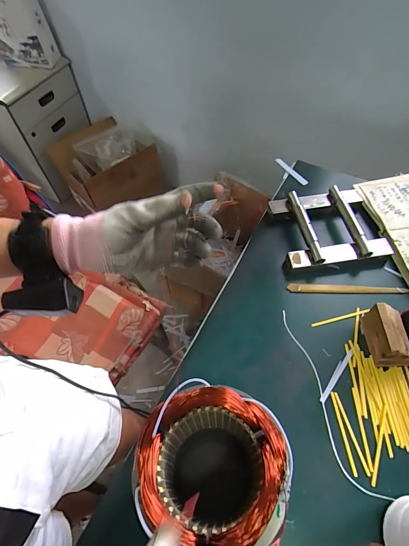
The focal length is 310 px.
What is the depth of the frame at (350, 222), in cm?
63.3
